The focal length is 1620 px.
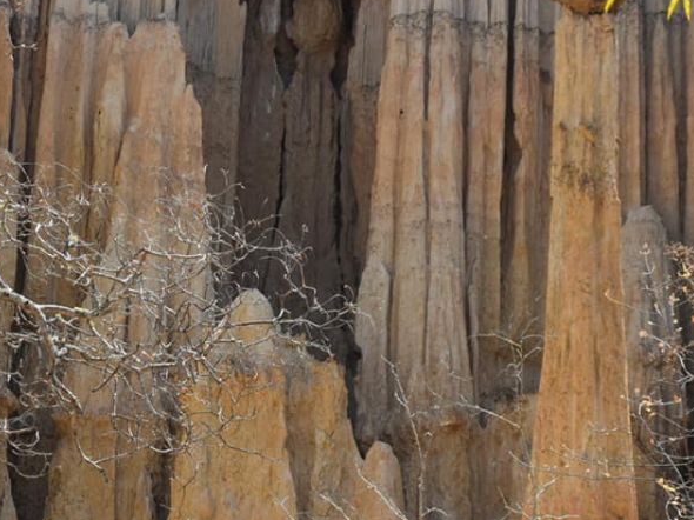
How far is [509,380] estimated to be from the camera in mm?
21063

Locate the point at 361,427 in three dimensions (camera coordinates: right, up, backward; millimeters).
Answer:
(190, -2155, -20815)

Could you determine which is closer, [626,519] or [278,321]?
[278,321]

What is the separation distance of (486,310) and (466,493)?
2.56 m

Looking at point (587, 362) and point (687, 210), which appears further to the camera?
point (687, 210)

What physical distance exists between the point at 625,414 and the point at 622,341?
69 cm

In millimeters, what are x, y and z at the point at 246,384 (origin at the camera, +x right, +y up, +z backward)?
(-1097, -1354, -17689)

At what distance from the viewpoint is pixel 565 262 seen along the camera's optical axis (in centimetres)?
1552

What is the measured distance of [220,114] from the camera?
77.9ft

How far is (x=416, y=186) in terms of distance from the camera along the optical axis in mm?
21723

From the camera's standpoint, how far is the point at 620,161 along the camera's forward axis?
21.0 m

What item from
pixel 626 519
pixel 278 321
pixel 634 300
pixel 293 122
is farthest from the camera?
pixel 293 122

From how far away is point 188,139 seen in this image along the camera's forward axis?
2187cm

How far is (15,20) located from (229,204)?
155 inches

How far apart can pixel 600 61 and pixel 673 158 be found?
5.29 meters

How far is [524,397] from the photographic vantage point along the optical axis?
19673 millimetres

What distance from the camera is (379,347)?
21140 millimetres

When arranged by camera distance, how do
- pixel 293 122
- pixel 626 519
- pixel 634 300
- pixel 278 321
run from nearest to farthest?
pixel 278 321 → pixel 626 519 → pixel 634 300 → pixel 293 122

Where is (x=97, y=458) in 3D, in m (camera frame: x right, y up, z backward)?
(-3.01, -2.39, -19.60)

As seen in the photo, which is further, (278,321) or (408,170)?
(408,170)

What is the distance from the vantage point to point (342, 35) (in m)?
26.0

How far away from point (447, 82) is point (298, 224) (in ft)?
12.3

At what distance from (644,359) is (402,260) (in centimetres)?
388
